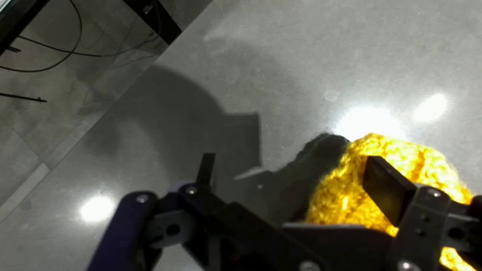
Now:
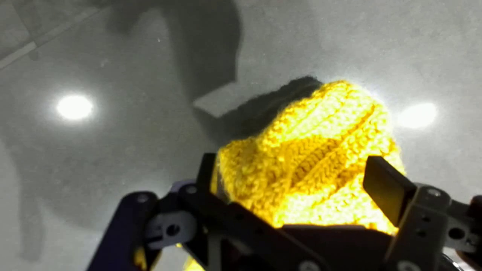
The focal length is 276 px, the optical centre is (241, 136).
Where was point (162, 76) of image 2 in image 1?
[166, 183]
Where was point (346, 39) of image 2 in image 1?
[350, 82]
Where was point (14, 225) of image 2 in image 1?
out of view
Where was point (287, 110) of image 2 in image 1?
[318, 190]
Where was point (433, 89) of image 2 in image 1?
[470, 103]
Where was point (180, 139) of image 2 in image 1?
hidden
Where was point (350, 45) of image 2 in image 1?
[357, 87]
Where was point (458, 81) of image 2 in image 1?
out of view
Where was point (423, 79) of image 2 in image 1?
[453, 96]
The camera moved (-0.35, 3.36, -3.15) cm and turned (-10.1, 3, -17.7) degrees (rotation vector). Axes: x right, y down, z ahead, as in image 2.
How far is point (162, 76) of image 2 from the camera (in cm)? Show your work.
In image 1: (166, 183)
Lens distortion: small
With the camera's turn undone = (166, 183) rotated by (10.1, -3, 17.7) degrees = (148, 108)
Parallax in y = 108 − 76 = 32 px
Pixels from centre = 108 − 136 = -28 px
Depth = (focal length × move down − pixels from centre × move ahead) ÷ parallax = (276 × 3.36 − (-28) × (-3.15)) ÷ 32 = (927.36 − 88.2) ÷ 32 = 839.16 ÷ 32 = 26.2 cm
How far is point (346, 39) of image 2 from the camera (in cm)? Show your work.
In image 1: (350, 82)
Lens distortion: small
With the camera's turn undone = (350, 82) rotated by (10.1, -3, 17.7) degrees = (357, 67)
Parallax in y = 67 − 39 = 28 px
Pixels from centre = 67 − 136 = -69 px
Depth = (focal length × move down − pixels from centre × move ahead) ÷ parallax = (276 × 3.36 − (-69) × (-3.15)) ÷ 28 = (927.36 − 217.35) ÷ 28 = 710.01 ÷ 28 = 25.4 cm
